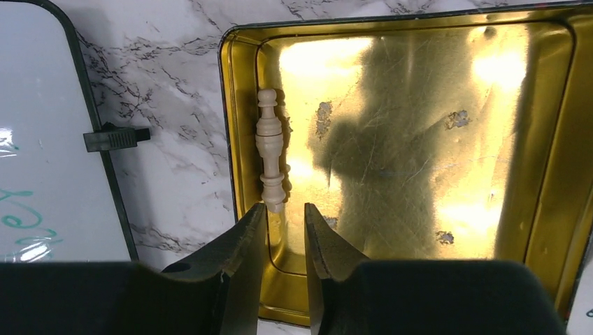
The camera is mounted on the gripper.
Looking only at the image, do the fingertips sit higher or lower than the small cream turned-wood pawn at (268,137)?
In the image, the fingertips appear lower than the small cream turned-wood pawn at (268,137).

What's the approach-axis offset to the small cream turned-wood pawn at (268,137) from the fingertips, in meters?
Still 0.05 m.

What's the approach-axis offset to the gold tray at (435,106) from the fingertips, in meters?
Still 0.06 m.

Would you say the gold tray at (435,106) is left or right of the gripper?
Easy: right.

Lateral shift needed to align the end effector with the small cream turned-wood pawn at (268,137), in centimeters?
It comes to 1 cm to the left.

